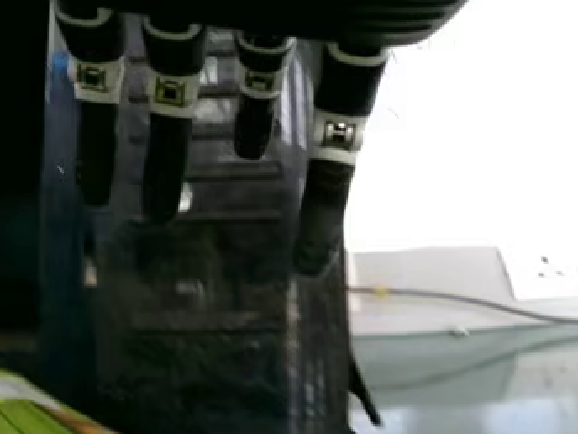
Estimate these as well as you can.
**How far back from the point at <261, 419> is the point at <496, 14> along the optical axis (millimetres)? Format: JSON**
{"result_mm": 591}

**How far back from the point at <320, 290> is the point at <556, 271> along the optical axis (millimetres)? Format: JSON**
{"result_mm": 554}

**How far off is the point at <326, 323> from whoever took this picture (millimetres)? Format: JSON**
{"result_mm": 253}

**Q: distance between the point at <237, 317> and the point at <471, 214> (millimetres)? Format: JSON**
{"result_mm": 632}

